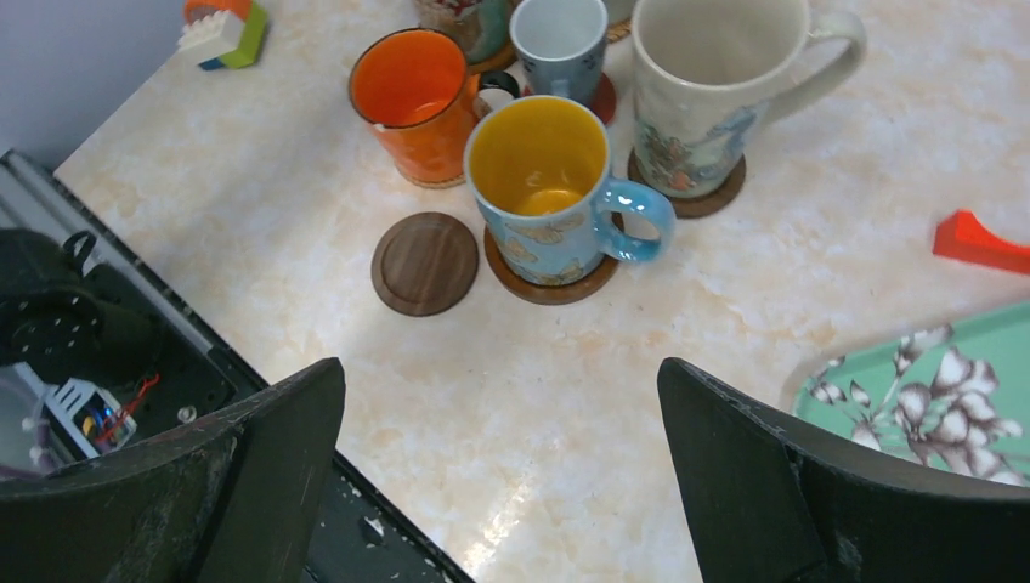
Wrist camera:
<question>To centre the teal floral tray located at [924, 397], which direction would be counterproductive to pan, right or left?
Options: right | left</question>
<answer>left</answer>
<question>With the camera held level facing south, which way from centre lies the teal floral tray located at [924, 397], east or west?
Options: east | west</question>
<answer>west</answer>
